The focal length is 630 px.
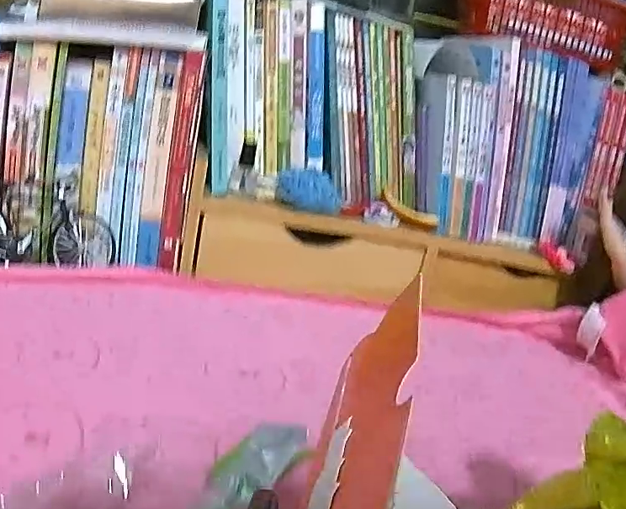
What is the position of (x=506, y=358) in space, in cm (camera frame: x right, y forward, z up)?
(19.2, 59.4, -9.9)

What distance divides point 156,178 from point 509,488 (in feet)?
1.40

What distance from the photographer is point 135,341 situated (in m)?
0.47

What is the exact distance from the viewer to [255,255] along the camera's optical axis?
62.5 cm

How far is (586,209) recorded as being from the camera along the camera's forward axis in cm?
70.9

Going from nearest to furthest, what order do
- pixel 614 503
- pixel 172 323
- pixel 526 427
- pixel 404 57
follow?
pixel 614 503 < pixel 526 427 < pixel 172 323 < pixel 404 57

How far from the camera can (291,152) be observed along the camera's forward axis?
66.5cm

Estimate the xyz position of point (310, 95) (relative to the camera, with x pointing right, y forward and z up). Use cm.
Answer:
(-0.2, 65.6, 17.0)

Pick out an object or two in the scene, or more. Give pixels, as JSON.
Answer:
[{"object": "torn orange wrapper", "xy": [363, 480]}]

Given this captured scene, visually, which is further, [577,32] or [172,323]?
[577,32]

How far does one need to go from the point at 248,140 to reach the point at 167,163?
91 millimetres

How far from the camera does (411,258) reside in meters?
0.67

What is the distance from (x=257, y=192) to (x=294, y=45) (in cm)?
16.0

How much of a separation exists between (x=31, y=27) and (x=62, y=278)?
0.805ft

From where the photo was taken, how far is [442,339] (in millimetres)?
607

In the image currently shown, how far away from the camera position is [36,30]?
535mm

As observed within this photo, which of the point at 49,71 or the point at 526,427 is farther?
the point at 49,71

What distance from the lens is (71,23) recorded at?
549mm
